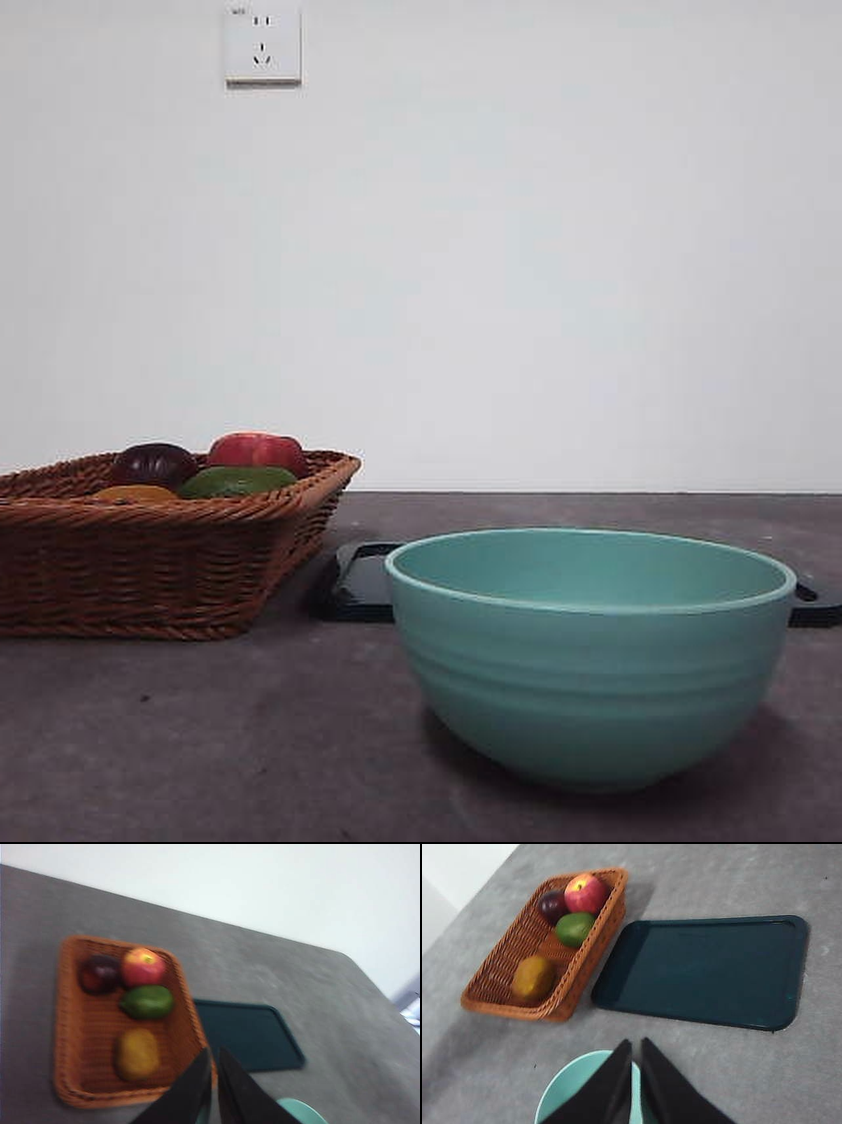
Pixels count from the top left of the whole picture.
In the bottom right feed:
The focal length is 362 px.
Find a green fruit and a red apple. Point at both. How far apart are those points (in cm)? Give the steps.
Green fruit: pixel (575, 928), depth ≈ 54.8 cm
Red apple: pixel (585, 893), depth ≈ 56.8 cm
Difference across the image ≈ 5.8 cm
Depth difference = 56.8 − 54.8 = 2.0 cm
Distance = √(difference across the image² + depth difference²) = √(5.8² + 2.0²) = 6.1 cm
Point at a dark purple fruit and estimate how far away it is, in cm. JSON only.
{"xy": [551, 904], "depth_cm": 60.3}
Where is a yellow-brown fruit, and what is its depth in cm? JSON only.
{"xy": [533, 978], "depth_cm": 52.6}
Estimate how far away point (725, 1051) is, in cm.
38.6
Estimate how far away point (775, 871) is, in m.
0.530
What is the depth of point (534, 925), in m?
0.636
